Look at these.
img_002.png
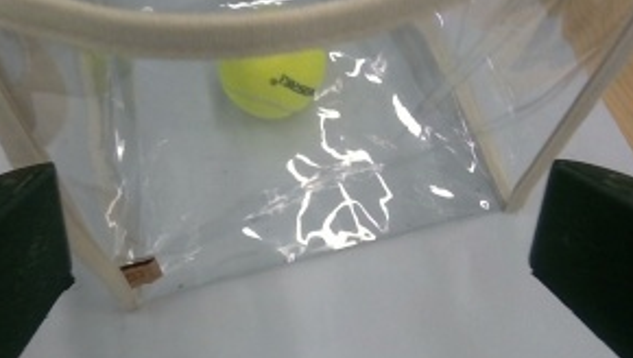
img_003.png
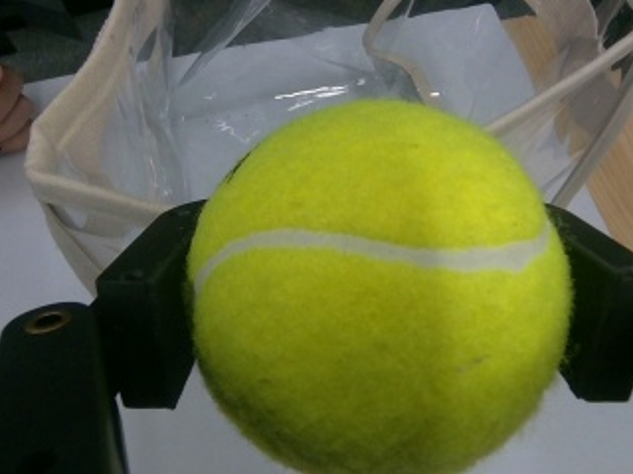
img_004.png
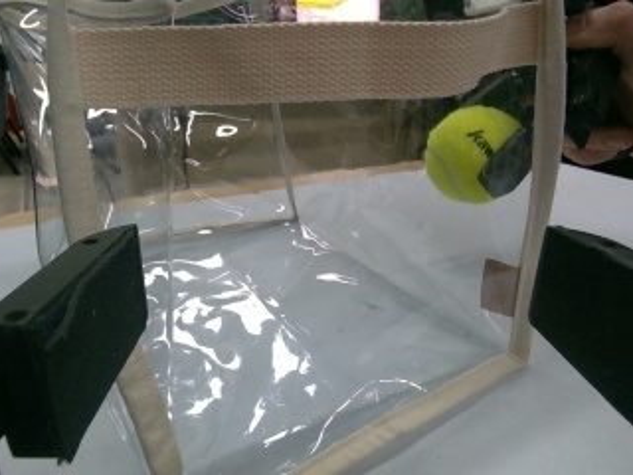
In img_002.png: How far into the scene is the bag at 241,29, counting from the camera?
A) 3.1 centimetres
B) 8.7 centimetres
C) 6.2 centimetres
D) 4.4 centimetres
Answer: B
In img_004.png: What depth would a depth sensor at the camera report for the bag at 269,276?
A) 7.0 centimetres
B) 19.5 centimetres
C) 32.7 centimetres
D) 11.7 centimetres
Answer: C
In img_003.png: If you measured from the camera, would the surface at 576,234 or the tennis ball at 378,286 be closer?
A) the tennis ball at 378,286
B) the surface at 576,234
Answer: A
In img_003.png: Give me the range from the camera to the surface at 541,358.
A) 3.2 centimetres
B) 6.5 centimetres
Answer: B
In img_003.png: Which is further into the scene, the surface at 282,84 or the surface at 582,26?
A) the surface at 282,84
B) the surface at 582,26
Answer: A
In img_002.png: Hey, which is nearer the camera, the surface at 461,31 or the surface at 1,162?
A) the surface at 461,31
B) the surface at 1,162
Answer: B
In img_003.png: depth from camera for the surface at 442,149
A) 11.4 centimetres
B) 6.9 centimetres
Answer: B
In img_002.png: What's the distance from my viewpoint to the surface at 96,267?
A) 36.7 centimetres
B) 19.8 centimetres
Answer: B
